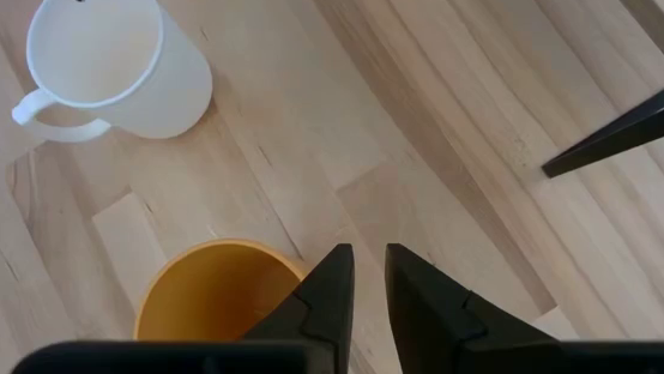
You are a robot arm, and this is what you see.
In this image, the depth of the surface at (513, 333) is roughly 60mm.
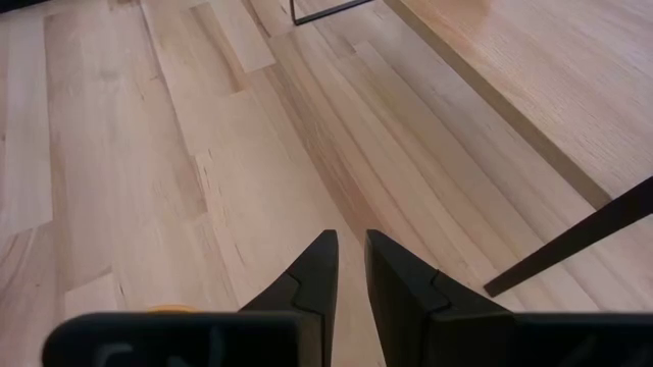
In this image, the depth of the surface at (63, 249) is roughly 305mm.
